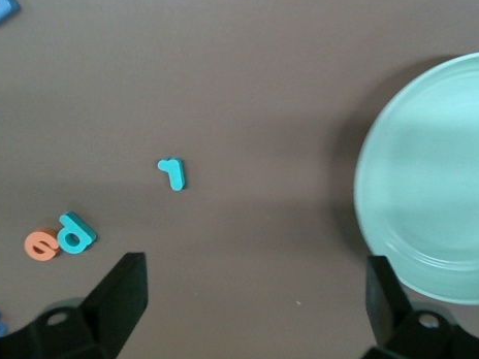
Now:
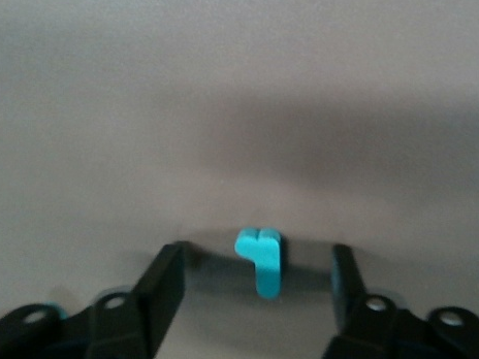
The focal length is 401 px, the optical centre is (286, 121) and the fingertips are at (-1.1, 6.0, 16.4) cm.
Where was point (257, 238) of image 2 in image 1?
[168, 160]
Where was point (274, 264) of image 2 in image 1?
[177, 171]
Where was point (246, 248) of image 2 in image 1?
[163, 165]
